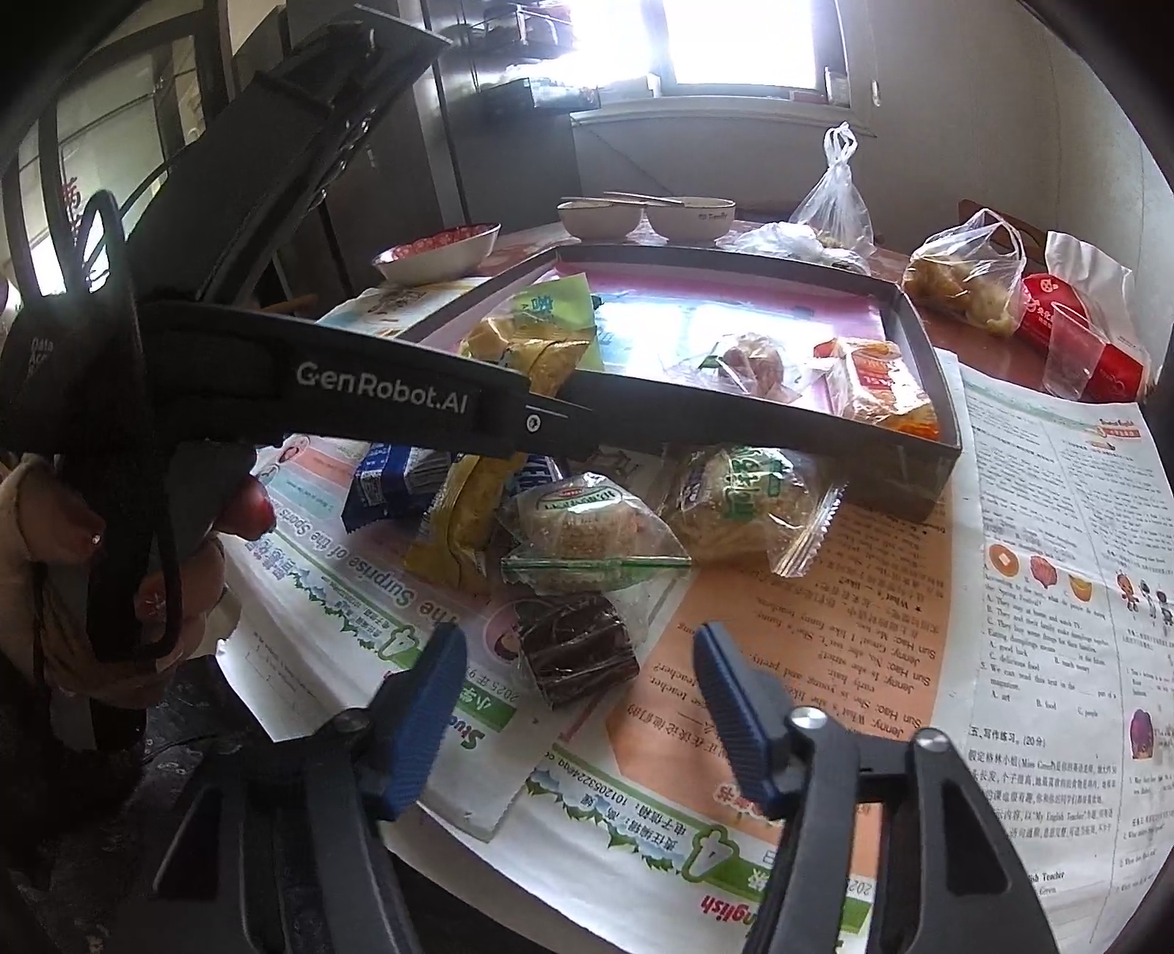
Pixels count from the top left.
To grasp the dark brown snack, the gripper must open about 3 cm.
